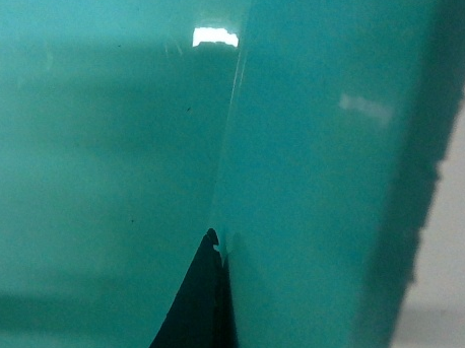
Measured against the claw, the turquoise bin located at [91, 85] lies left.
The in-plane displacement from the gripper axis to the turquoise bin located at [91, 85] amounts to 38 millimetres to the left and 27 millimetres up.
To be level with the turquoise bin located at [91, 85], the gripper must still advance 43 millimetres.
